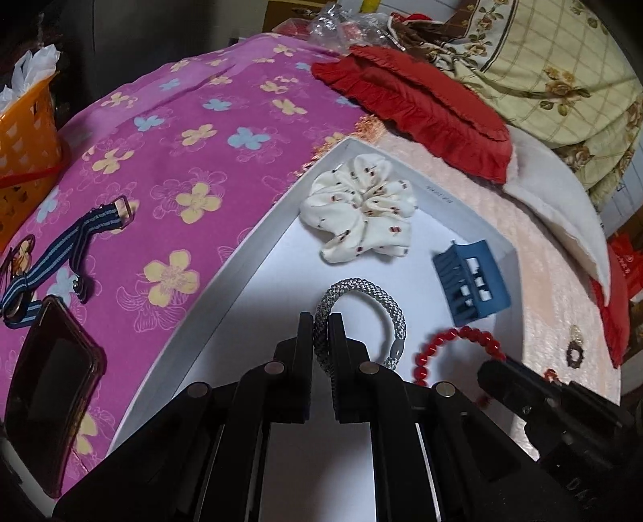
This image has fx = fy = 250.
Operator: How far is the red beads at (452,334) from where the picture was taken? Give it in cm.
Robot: ~14.7 cm
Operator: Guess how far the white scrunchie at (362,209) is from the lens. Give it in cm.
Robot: ~15.9 cm
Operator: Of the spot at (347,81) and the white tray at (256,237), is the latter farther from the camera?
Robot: No
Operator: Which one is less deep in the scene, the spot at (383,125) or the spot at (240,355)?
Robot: The spot at (240,355)
